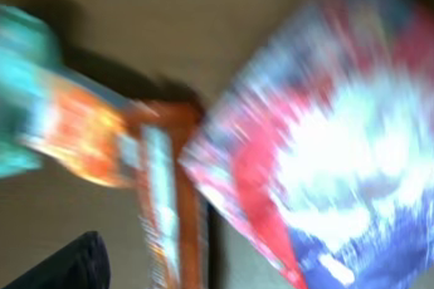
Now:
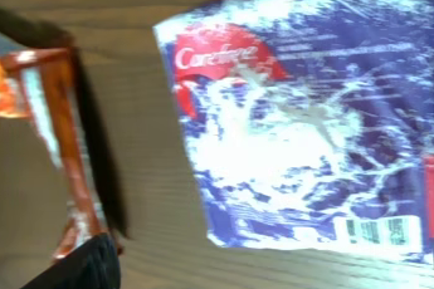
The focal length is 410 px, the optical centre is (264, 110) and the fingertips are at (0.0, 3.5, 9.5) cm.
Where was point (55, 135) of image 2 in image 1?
[176, 211]
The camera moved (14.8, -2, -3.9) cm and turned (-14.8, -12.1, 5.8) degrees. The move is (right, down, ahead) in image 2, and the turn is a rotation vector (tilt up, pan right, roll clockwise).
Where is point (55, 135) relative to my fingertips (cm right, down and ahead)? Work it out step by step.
In image 1: (176, 211)
Lens distortion: small
Corrected for the turn = (176, 211) rotated by (14.8, 12.1, -5.8) degrees = (270, 106)
Disparity in x = 270 - 55 = 215 px
Pixels from centre = 270 - 264 = 6 px
Depth = (focal length × move right - pixels from centre × move ahead) / disparity = (410 × 14.8 - 6 × (-3.9)) / 215 = (6068 - (-23.4)) / 215 = 6091.4 / 215 = 28.3 cm
Right of the camera = (x - centre x) × depth / focal length = (55 - 264) × 28.3 / 410 = -14.4 cm
Down from the camera = (y - centre y) × depth / focal length = (135 - 110) × 28.3 / 410 = 1.7 cm
Offset = (right, down, depth) - fingertips = (-14.4, 1.7, 28.3) - (0.0, 3.5, 9.5) = (-14.4, -1.8, 18.8) cm
Is that point where the fingertips would close? no
